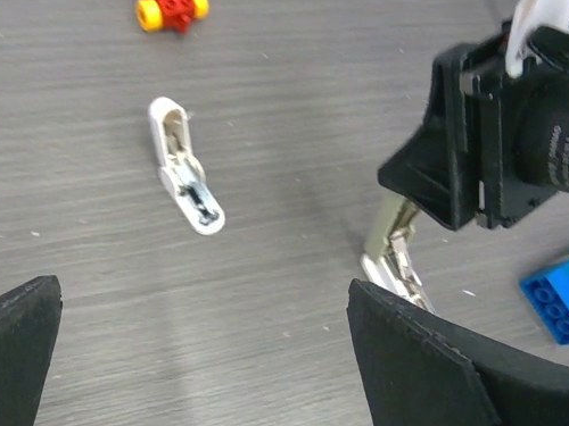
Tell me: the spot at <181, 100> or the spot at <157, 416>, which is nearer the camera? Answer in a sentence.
Measured from the camera, the closer of the spot at <181, 100> and the spot at <157, 416> is the spot at <157, 416>.
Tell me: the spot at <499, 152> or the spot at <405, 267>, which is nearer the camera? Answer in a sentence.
Measured from the camera, the closer of the spot at <499, 152> and the spot at <405, 267> is the spot at <499, 152>.
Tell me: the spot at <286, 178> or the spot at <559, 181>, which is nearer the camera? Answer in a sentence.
Measured from the camera, the closer of the spot at <286, 178> and the spot at <559, 181> is the spot at <559, 181>.
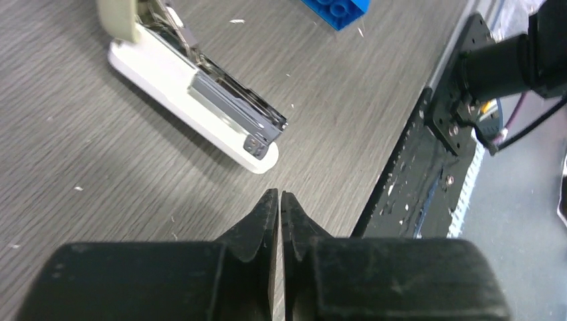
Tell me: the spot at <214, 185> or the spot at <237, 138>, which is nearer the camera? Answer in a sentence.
Measured from the camera, the closer of the spot at <214, 185> and the spot at <237, 138> is the spot at <237, 138>.
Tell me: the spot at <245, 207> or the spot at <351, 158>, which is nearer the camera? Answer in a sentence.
Measured from the camera, the closer of the spot at <245, 207> and the spot at <351, 158> is the spot at <245, 207>.
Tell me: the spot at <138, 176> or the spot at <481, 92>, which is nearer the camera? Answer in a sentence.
Measured from the camera, the closer of the spot at <138, 176> and the spot at <481, 92> is the spot at <138, 176>.
